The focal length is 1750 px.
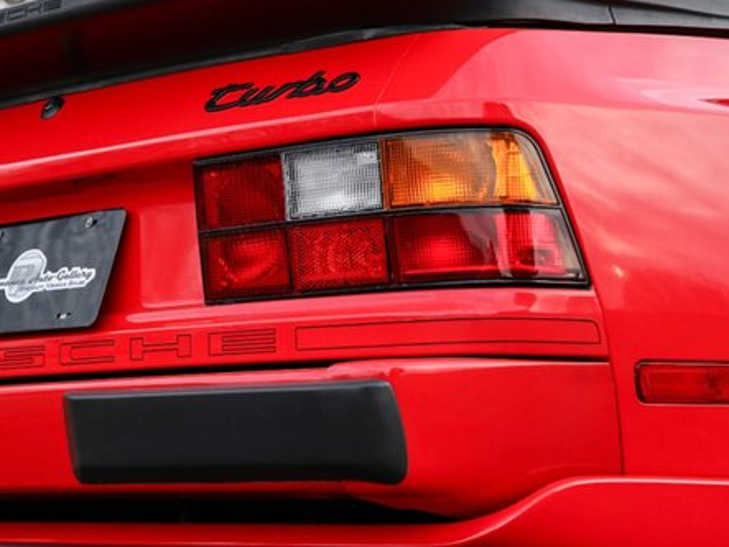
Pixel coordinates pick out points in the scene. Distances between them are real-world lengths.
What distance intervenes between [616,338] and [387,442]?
0.39m

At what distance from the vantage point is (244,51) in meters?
2.82

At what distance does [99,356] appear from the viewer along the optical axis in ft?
9.09

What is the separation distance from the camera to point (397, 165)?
2.58 meters

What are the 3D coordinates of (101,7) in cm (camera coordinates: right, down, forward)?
(-43, -44, 287)

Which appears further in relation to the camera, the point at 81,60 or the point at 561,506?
the point at 81,60

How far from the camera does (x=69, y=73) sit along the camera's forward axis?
3.02 metres

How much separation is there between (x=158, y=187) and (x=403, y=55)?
47 cm

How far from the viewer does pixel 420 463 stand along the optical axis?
241 cm

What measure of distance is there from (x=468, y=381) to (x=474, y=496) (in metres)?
0.17

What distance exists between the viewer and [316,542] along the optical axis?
262 centimetres

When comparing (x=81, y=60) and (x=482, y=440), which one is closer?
(x=482, y=440)

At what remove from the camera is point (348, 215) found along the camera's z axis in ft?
8.56

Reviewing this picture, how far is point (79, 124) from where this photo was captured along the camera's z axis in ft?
9.69

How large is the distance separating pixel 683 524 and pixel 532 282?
17.3 inches

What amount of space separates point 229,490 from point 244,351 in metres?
0.21

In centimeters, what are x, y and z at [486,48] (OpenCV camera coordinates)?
(18, -34, 262)

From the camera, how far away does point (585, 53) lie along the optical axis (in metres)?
2.70

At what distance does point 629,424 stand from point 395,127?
1.82 feet

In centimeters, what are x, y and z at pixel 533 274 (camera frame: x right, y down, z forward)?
(25, 0, 253)
